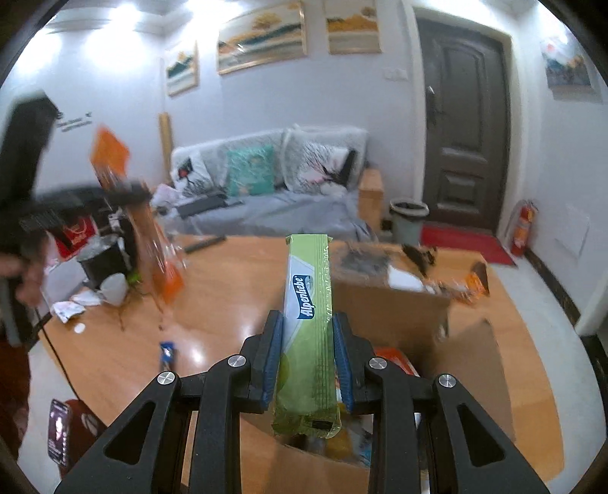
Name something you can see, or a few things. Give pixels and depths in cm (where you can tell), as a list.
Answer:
- open cardboard box (399, 304): 22.8 cm
- dark kettle (100, 258)
- clear tray (361, 258)
- small blue-wrapped snack bar (167, 352): 34.8 cm
- white mug (114, 289): 43.8 cm
- sofa (285, 212): 131.5 cm

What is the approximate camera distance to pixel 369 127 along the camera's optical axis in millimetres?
1492

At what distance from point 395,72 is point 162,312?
6.374 ft

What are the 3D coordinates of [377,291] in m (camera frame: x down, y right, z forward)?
(0.033, 0.075, 0.229)

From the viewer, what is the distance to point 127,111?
133.0 cm

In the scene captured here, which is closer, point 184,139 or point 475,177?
point 475,177

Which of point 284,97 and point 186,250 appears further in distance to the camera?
point 284,97

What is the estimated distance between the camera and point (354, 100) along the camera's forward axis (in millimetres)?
1409

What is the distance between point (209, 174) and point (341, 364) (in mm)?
2087

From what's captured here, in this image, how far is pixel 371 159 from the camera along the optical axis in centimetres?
161.0

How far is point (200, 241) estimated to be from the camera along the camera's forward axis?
0.775 m

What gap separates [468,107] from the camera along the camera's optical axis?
4.216 feet

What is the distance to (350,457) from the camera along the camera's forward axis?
0.590 ft

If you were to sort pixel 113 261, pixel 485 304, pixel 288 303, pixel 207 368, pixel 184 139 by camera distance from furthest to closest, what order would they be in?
pixel 184 139 → pixel 113 261 → pixel 485 304 → pixel 207 368 → pixel 288 303

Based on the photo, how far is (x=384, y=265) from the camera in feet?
1.782

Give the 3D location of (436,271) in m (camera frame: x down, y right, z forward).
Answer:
(0.031, 0.350, 0.542)

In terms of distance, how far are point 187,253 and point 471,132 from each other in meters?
2.220

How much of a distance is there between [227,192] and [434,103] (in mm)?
1874
